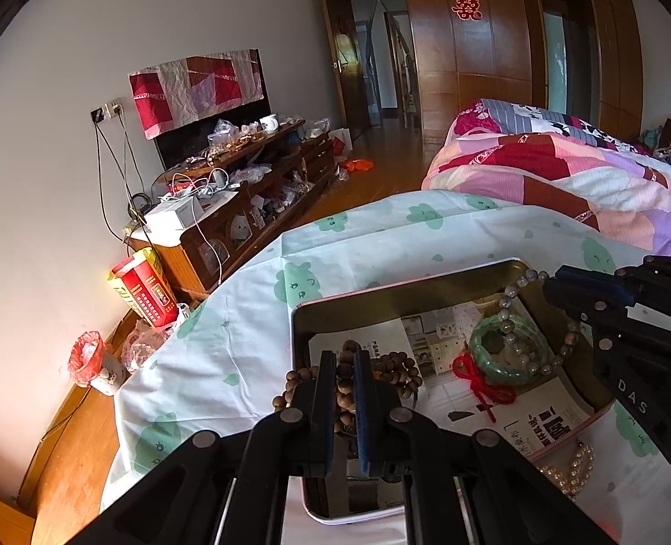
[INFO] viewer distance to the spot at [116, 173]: 96.8 cm
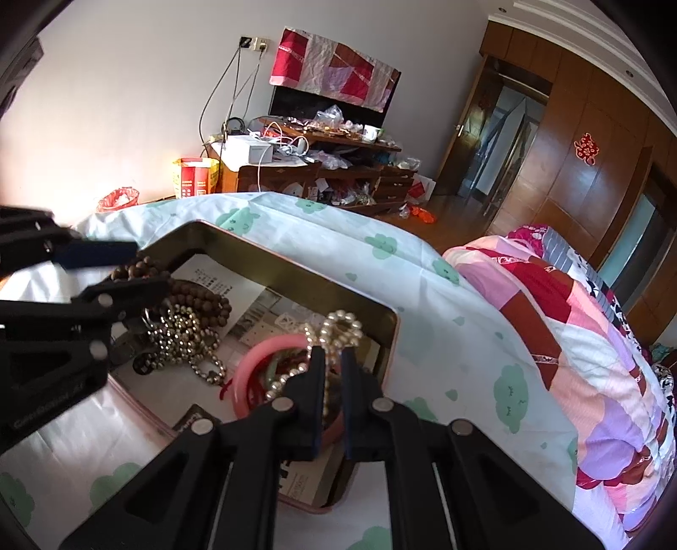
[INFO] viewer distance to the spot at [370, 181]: 165.4 cm
